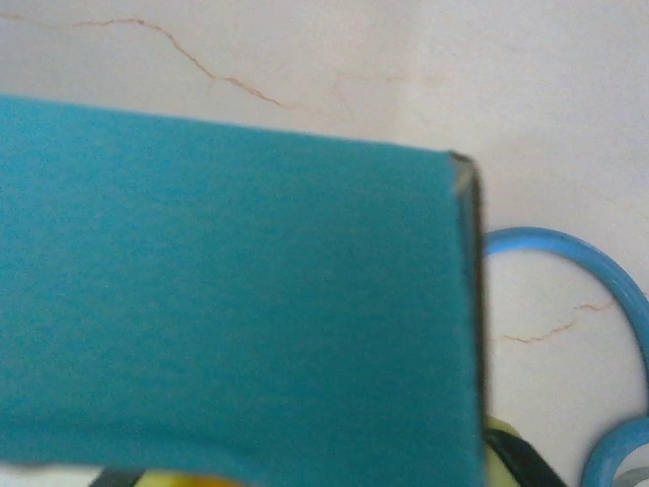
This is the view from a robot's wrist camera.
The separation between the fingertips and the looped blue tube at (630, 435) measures 6 in.
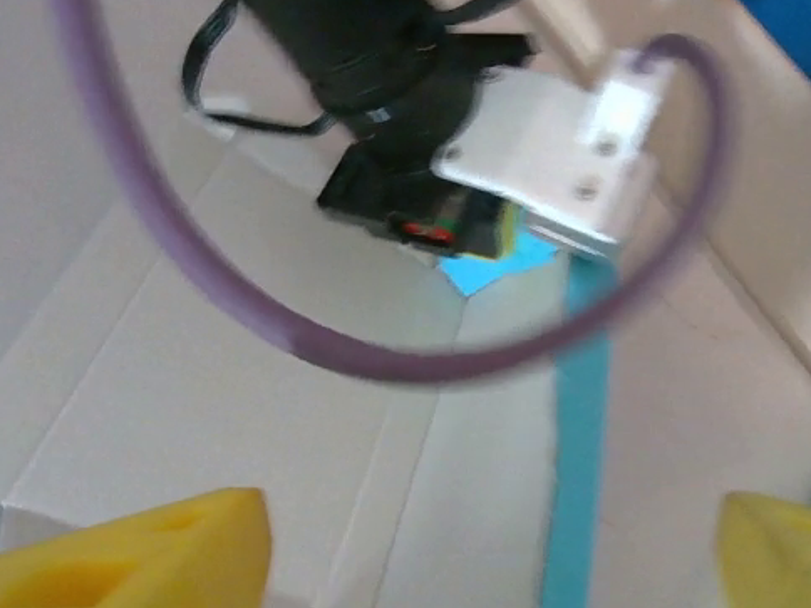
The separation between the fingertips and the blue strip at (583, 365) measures 13 in.
